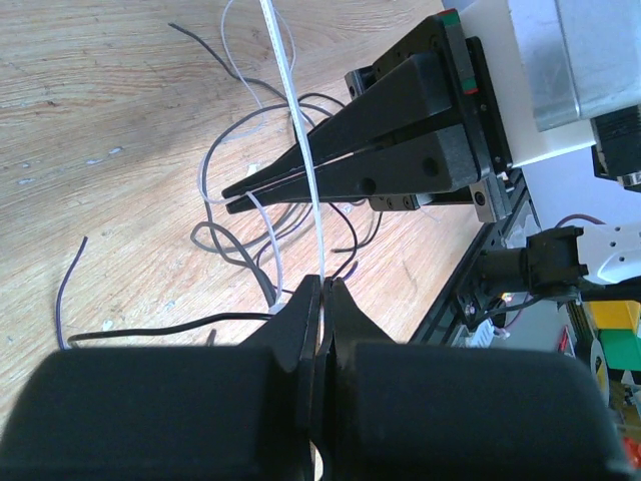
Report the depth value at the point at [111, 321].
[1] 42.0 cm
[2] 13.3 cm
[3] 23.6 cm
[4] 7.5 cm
3

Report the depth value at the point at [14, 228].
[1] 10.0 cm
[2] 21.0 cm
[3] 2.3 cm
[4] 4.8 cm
2

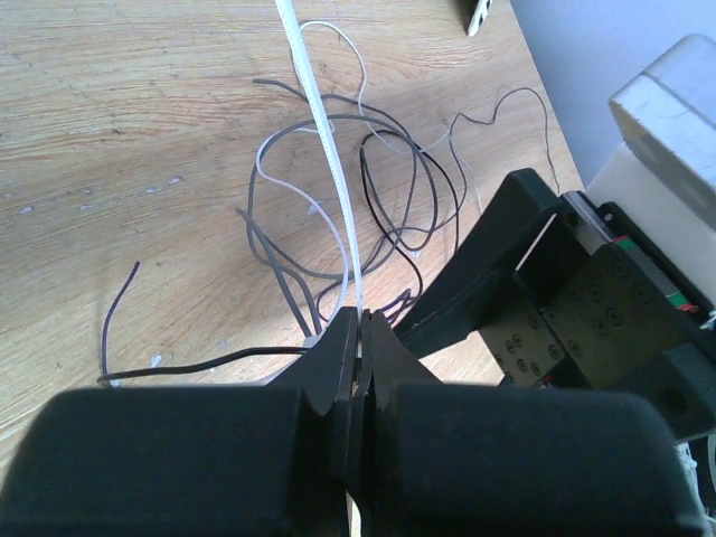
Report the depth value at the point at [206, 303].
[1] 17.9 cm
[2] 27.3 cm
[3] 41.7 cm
2

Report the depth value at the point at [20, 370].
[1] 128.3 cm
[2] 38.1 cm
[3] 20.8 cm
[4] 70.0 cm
3

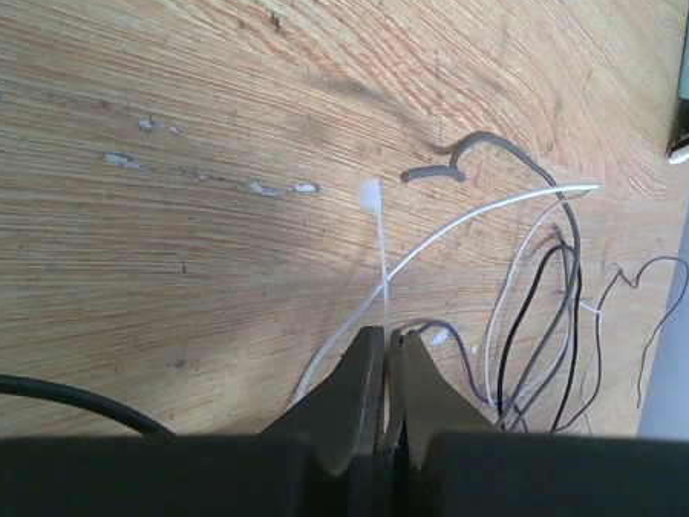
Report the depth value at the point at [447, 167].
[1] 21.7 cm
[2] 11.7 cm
1

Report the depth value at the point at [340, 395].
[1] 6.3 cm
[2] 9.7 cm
2

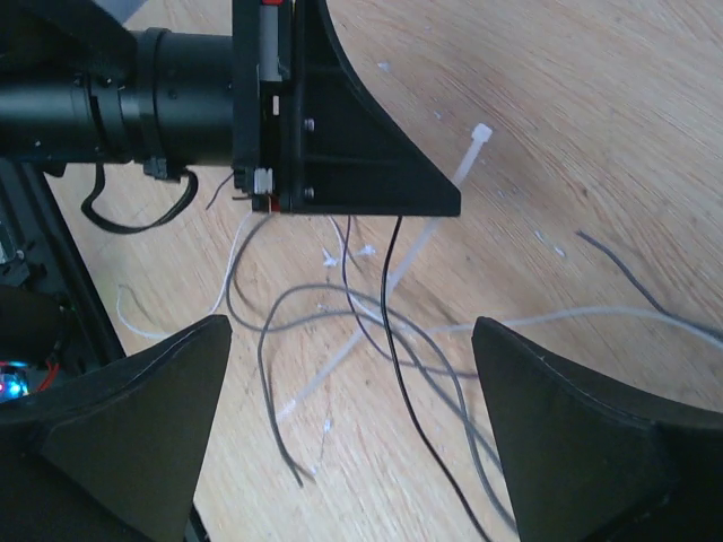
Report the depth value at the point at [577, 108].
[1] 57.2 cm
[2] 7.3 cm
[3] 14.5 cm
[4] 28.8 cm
4

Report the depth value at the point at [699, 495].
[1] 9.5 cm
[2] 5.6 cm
2

